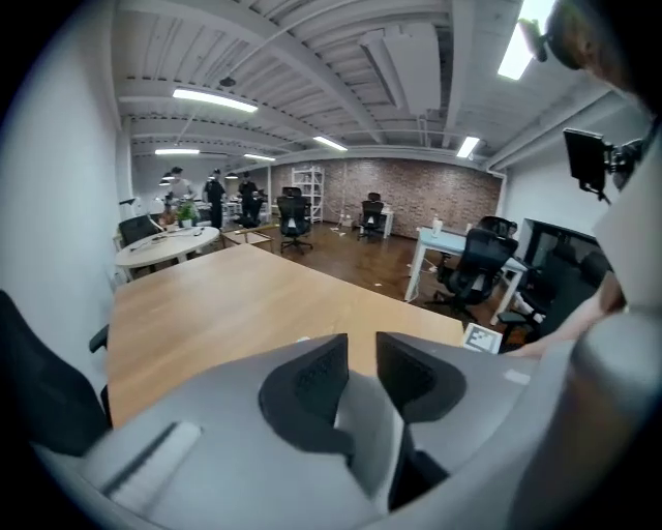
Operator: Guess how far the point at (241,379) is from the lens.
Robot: Somewhere near 5.6 cm.
